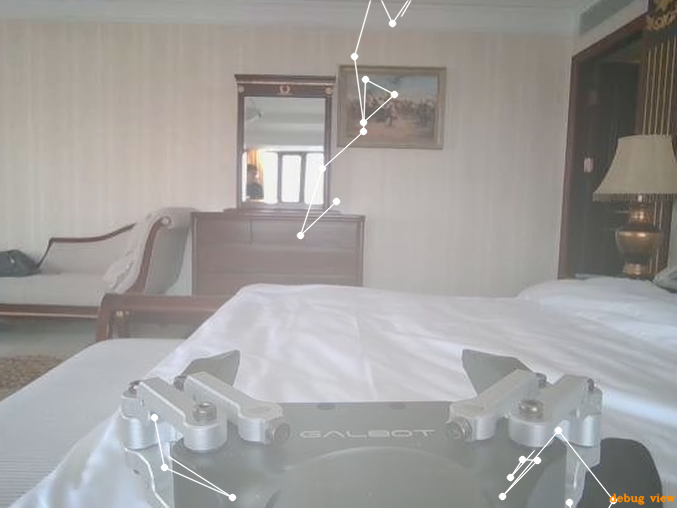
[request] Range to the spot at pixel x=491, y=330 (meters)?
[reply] 1.25
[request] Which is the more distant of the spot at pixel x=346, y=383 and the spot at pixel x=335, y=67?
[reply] spot at pixel x=335, y=67
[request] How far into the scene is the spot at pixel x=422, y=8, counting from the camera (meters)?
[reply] 3.62
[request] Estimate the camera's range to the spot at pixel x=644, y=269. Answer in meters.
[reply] 2.49
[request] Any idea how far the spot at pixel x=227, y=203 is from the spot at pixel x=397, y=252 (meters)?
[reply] 1.35
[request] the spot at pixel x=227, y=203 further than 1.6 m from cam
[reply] yes
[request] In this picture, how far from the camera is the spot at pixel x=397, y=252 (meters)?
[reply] 3.77
